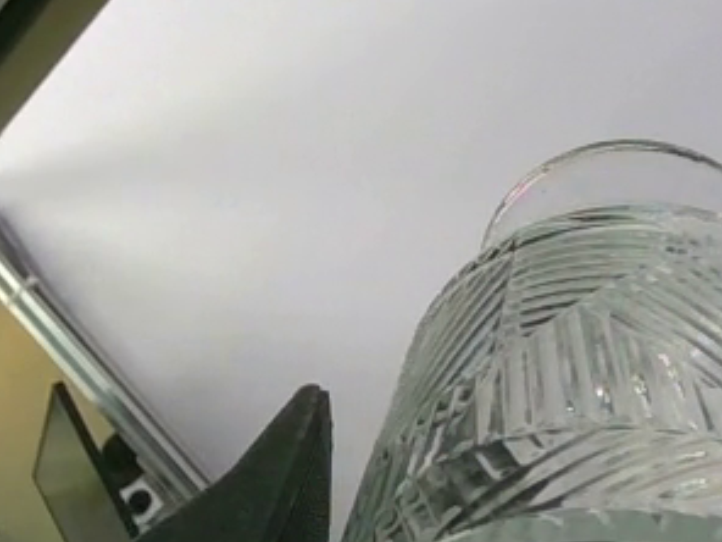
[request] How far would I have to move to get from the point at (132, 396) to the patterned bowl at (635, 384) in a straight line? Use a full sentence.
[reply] distance from the point at (132, 396) to the patterned bowl at (635, 384) is roughly 954 millimeters
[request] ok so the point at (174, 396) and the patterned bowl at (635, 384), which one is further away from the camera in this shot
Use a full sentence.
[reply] Between the point at (174, 396) and the patterned bowl at (635, 384), the greater distance from the camera belongs to the point at (174, 396).
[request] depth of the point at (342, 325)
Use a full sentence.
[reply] The camera's distance to the point at (342, 325) comes out to 936 millimeters.
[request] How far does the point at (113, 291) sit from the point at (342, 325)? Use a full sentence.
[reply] The Euclidean distance from the point at (342, 325) to the point at (113, 291) measures 234 millimeters.
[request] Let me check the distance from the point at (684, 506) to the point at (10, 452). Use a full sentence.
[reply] A straight line from the point at (684, 506) to the point at (10, 452) would be 3338 millimeters long.
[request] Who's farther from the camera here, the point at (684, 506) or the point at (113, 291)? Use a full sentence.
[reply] In terms of distance to the camera, between the point at (684, 506) and the point at (113, 291) the larger belongs to the point at (113, 291).
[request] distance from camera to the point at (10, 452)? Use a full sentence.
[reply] The point at (10, 452) lies at roughly 3201 millimeters from the camera.
